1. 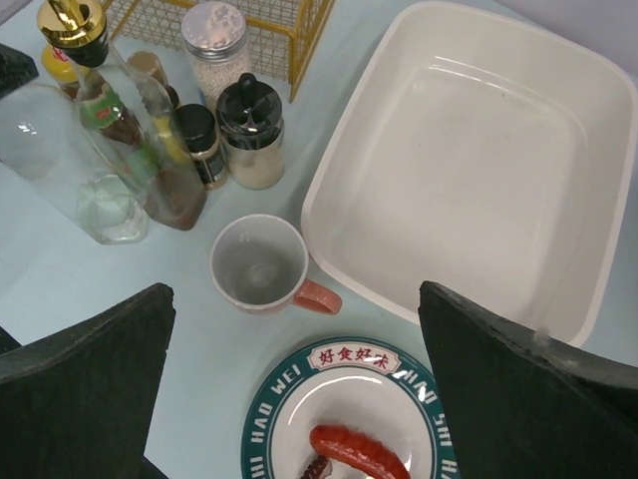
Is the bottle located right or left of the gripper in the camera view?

Left

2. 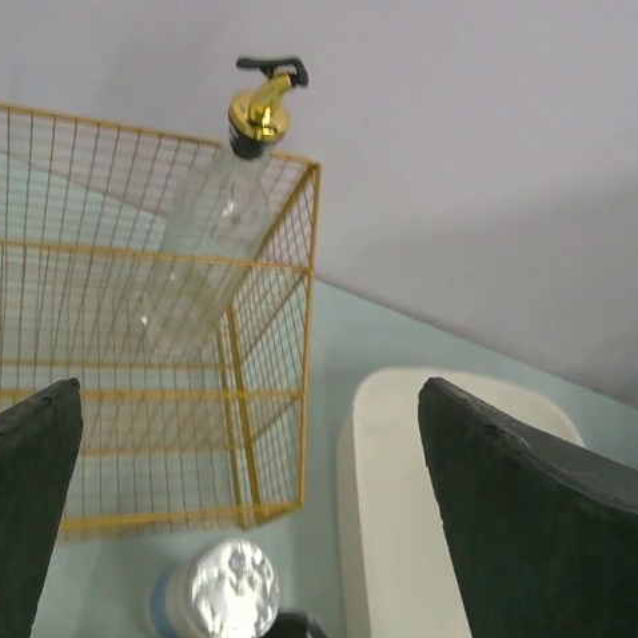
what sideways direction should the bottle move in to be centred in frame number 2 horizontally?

Right

